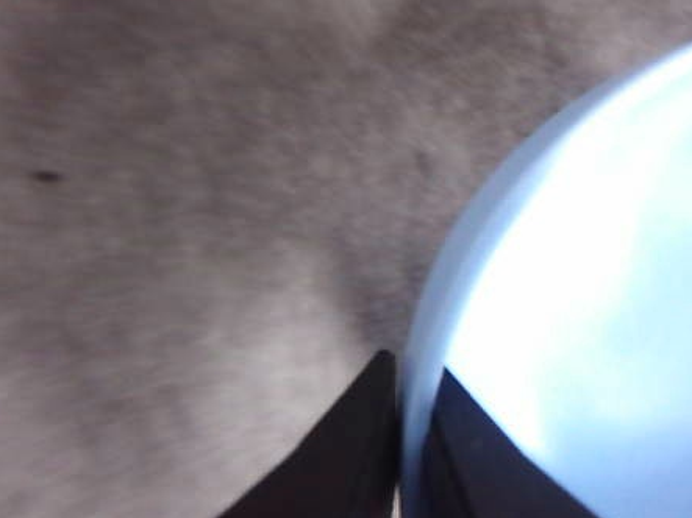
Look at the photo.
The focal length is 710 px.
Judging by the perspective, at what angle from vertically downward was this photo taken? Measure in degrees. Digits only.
21
